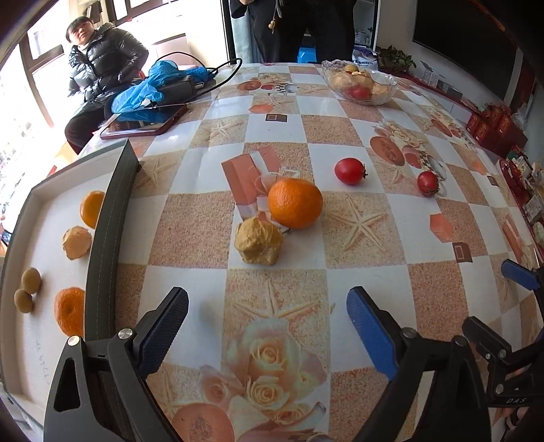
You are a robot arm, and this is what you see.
Locate the white tray and estimate the distance from the camera (m).
(112,217), 0.138 meters
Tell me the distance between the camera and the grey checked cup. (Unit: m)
Not visible.
Find an orange. Give the pixel, then the depth in m.
(294,203), 0.124 meters
I need the actual distance from the tan husked fruit at (258,240) to the surface at (183,319), not the on-screen one. (Unit: m)
0.063 meters.
